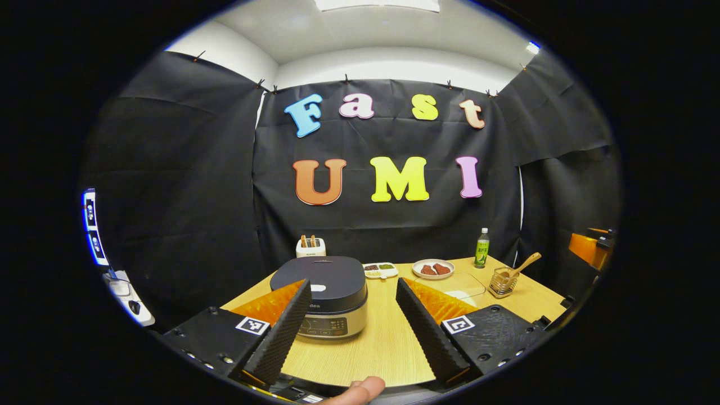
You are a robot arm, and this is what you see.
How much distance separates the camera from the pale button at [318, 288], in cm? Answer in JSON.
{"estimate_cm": 29.4}

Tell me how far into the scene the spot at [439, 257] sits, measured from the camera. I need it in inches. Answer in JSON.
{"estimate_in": 39.3}

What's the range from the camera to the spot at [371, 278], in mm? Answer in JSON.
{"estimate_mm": 702}

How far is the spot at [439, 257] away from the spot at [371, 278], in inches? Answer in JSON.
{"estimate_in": 21.3}

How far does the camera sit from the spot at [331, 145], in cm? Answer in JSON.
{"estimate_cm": 102.9}

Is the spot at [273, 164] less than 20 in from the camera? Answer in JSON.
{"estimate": false}

